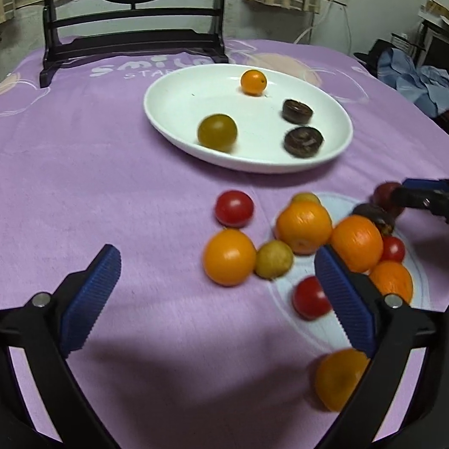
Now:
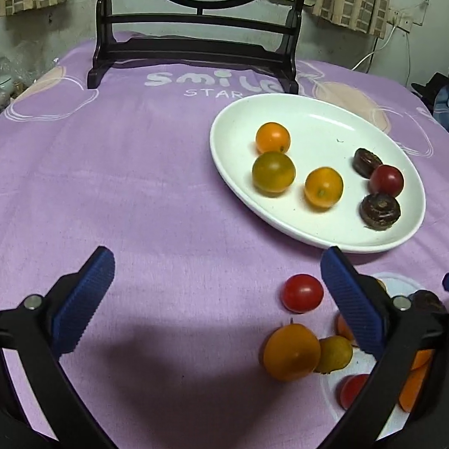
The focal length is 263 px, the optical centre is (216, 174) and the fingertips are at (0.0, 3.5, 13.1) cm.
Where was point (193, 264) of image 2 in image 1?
[135, 197]
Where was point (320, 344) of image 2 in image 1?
[258, 249]
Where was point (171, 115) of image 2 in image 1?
[113, 94]
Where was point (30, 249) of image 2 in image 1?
out of view
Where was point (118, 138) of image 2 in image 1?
[69, 118]
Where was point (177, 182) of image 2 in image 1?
[120, 142]
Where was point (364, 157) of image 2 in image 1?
[291, 105]
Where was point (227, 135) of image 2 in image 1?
[160, 100]
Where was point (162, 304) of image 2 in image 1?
[110, 232]
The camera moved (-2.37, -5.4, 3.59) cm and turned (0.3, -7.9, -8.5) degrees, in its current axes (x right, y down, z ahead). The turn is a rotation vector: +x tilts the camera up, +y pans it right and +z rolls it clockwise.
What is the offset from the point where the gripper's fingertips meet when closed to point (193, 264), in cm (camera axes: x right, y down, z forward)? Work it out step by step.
Match in image 1: (135, 197)
Lens distortion: small
With the camera's turn undone = (135, 197) rotated by (-0.3, 7.9, 8.5) degrees = (171, 188)
Parallax in y = 188 − 264 = -76 px
Pixels from centre = 188 − 174 = 14 px
Depth = (focal length × move down − pixels from centre × move ahead) / parallax = (263 × (-5.4) − 14 × 3.59) / (-76) = (-1420.2 − 50.26) / (-76) = -1470.46 / (-76) = 19.3 cm
Right of the camera ≈ -1.8 cm
Down from the camera ≈ 7.0 cm
Offset = (right, down, depth) − fingertips = (-1.8, 7.0, 19.3) − (0.0, 3.5, 13.1) = (-1.8, 3.5, 6.2) cm
Would closing now pinch that exact spot? no
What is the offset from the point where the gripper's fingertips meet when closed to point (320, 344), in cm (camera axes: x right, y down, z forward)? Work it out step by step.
Match in image 1: (258, 249)
Lens distortion: too large to triangulate
Depth by eye ≈ 13.6 cm
Right of the camera ≈ 6.9 cm
Down from the camera ≈ 11.2 cm
Offset = (right, down, depth) − fingertips = (6.9, 11.2, 13.6) − (0.0, 3.5, 13.1) = (6.9, 7.7, 0.5) cm
Would closing now pinch that exact spot? no
